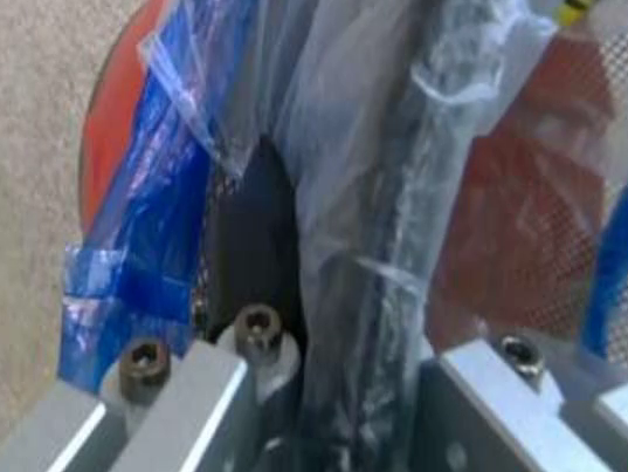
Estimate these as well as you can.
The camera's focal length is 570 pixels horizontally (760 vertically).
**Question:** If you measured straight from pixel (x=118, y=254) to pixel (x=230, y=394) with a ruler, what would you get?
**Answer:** about 0.069m

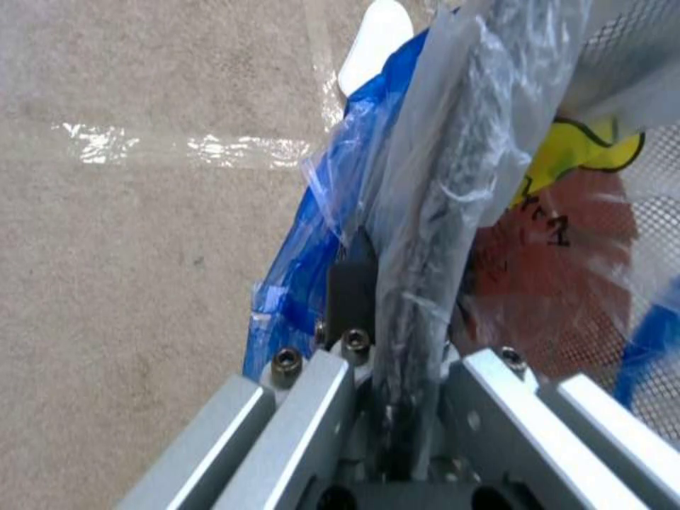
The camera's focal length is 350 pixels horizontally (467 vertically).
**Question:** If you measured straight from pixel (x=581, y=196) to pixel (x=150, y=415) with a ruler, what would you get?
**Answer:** about 0.421m

